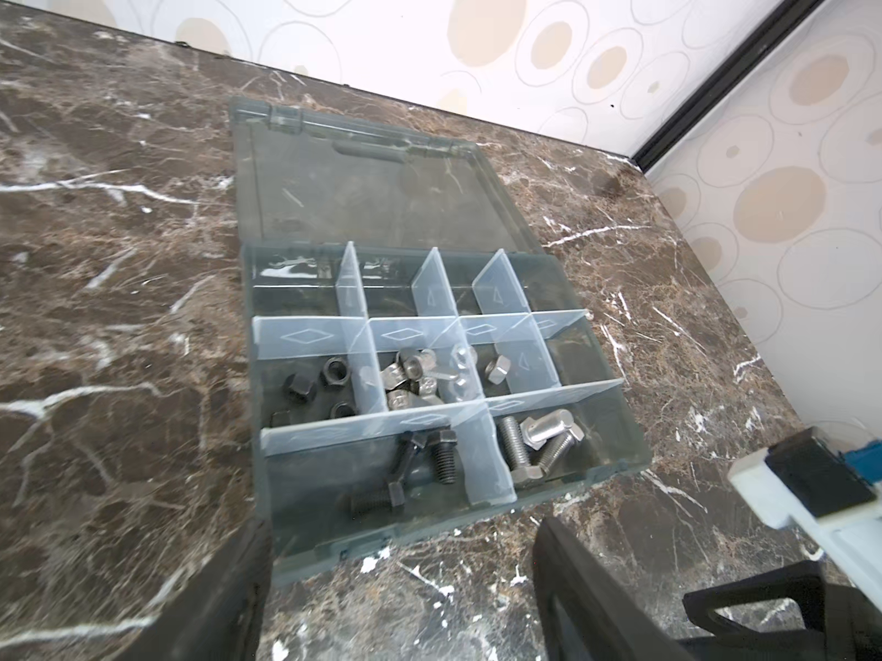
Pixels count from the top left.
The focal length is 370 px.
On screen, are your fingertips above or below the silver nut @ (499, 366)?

below

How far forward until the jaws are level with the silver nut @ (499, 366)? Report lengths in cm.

20.9

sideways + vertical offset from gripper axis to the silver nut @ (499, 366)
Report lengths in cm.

8.8 to the right / 8.0 down

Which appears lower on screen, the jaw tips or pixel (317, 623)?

pixel (317, 623)

